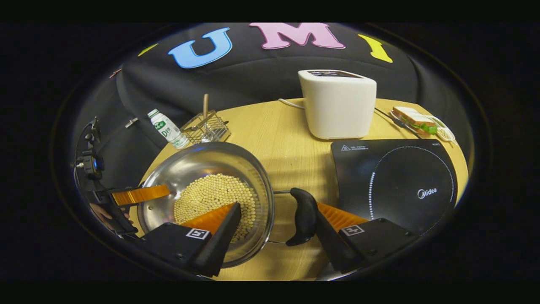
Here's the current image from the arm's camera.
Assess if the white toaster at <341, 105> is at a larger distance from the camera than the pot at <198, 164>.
no
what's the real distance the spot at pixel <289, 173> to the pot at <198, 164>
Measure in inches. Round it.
7 in
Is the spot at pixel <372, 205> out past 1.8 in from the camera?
yes
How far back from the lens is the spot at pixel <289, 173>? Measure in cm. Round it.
22 cm
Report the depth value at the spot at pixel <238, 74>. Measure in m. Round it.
0.44 m
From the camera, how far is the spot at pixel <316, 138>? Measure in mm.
262 mm
